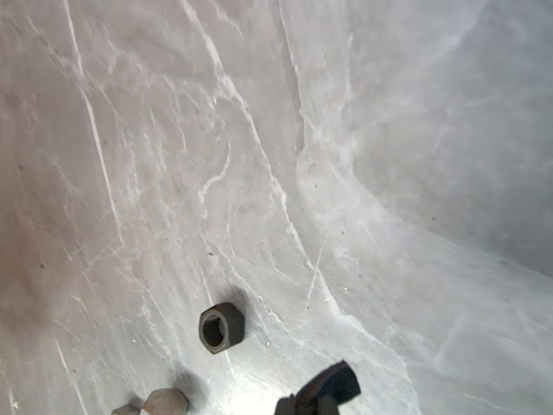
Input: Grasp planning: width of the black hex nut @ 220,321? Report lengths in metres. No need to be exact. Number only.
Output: 0.03
